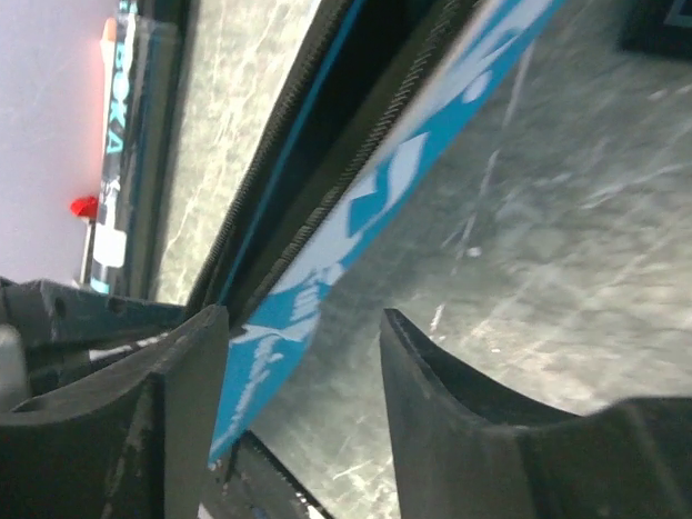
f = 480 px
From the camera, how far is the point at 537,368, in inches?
around 11.1 in
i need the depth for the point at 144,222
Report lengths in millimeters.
around 549 mm
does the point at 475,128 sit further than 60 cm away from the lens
no
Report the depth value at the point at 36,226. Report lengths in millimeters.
around 631 mm
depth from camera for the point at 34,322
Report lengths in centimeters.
around 15.3 cm
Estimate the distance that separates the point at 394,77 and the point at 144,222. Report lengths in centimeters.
around 46.9 cm
